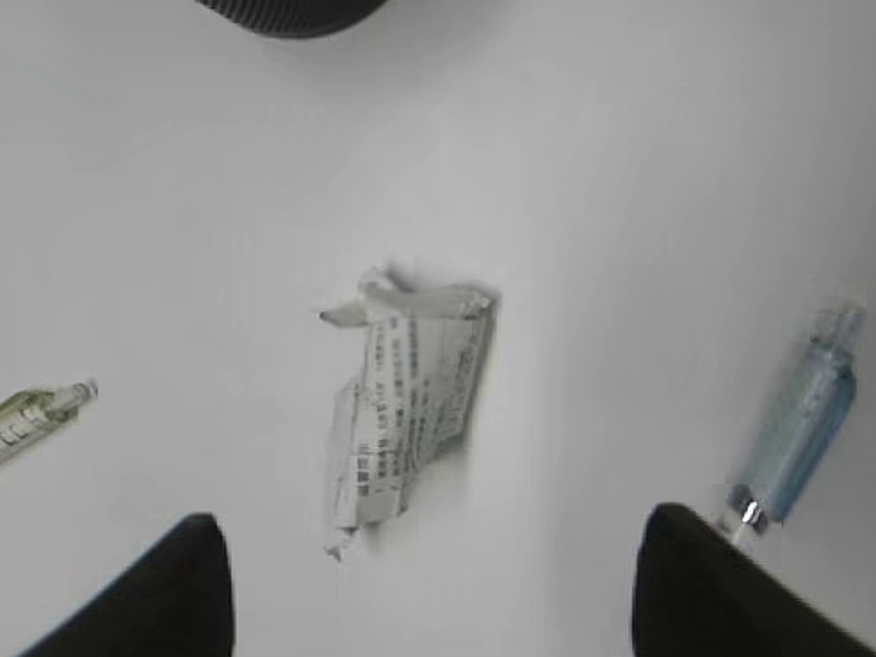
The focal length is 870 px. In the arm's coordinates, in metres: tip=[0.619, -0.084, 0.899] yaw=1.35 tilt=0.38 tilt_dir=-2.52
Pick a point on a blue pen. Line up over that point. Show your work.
Blue pen: at (770, 481)
Going straight down, the gripper lands at: (553, 409)
Gap right in the picture: about 0.055 m
Gap up in the picture: about -0.014 m
Picture right, in the arm's axes = (cos(yaw), sin(yaw)) = (cos(1.35), sin(1.35)) = (0.219, 0.976)
Picture up, in the arm's axes = (-sin(yaw), cos(yaw)) = (-0.976, 0.219)
Move = gap right * picture right + gap up * picture up = 0.055 * (0.219, 0.976) + (-0.014) * (-0.976, 0.219) = (0.026, 0.051) m
Target = tip + move = (0.619, -0.084) + (0.026, 0.051) = (0.645, -0.033) m
Distance to move = sqrt(0.026^2 + 0.051^2) = 0.057 m
Lined up before moving (within 0.02 m)? 0.057 >= 0.02, so no
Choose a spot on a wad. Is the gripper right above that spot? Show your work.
Wad: at (405, 408)
Going straight down, the gripper lands at: (553, 409)
Gap right in the picture: about -0.031 m
Gap up in the picture: about 0.005 m
Picture right, in the arm's axes = (cos(yaw), sin(yaw)) = (cos(1.35), sin(1.35)) = (0.219, 0.976)
Picture up, in the arm's axes = (-sin(yaw), cos(yaw)) = (-0.976, 0.219)
Move = gap right * picture right + gap up * picture up = -0.031 * (0.219, 0.976) + 0.005 * (-0.976, 0.219) = (-0.012, -0.029) m
Target = tip + move = (0.619, -0.084) + (-0.012, -0.029) = (0.607, -0.113) m
Distance to move = sqrt((-0.012)^2 + (-0.029)^2) = 0.031 m
Lined up (within 0.02 m)? 0.031 >= 0.02, so no
